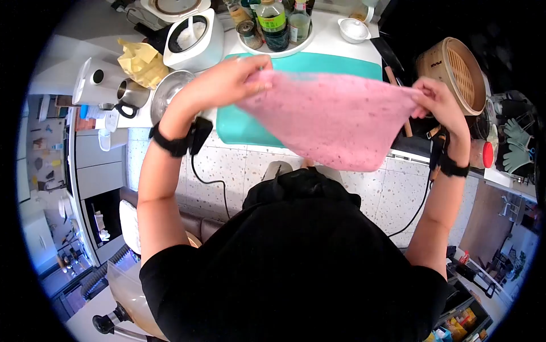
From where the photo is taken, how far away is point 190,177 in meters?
1.53

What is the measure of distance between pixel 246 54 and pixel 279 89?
452 millimetres

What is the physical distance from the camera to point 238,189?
4.891 feet

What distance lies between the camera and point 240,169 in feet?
4.77

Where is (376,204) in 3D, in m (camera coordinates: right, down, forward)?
(0.863, 0.307, 1.424)

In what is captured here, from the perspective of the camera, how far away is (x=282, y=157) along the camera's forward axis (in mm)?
1410

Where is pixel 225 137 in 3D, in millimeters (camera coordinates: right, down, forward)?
(-216, -125, 623)

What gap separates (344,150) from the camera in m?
0.45

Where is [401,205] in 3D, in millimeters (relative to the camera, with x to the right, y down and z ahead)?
(1186, 349, 1429)

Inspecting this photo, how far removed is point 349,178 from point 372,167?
1012mm

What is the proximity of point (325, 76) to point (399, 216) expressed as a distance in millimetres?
1712

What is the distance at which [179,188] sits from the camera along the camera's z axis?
5.120ft

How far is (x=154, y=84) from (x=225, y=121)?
407mm

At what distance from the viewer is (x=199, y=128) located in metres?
0.26

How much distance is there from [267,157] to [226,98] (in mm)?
1216

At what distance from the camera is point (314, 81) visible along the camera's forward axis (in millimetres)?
271

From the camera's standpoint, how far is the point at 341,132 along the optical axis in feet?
1.31
